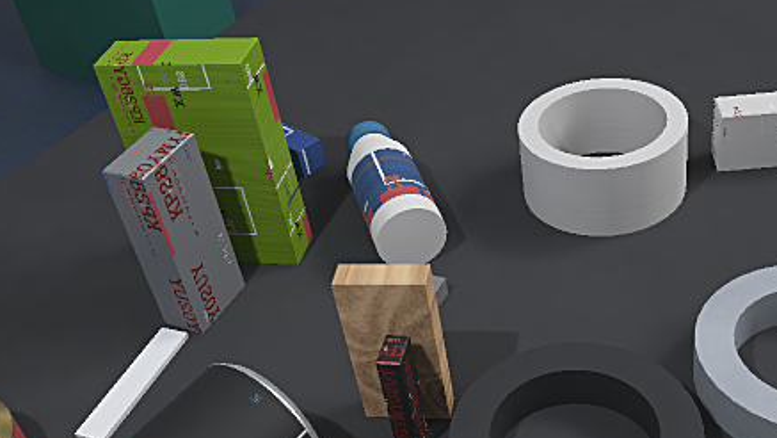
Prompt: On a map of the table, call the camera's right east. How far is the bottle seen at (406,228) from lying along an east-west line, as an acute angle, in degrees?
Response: About 76°.

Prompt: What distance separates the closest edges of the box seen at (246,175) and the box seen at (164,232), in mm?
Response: About 15 millimetres.

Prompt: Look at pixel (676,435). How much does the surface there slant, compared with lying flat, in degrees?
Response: About 0°.

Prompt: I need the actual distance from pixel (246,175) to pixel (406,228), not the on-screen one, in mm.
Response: About 97 millimetres.

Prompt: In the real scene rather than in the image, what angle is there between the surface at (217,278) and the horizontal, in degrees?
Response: About 90°.

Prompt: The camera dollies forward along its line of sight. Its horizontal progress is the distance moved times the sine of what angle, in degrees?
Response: About 54°.

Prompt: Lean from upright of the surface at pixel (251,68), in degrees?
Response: About 0°.

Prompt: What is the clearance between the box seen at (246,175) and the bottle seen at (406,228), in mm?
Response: About 32 millimetres.

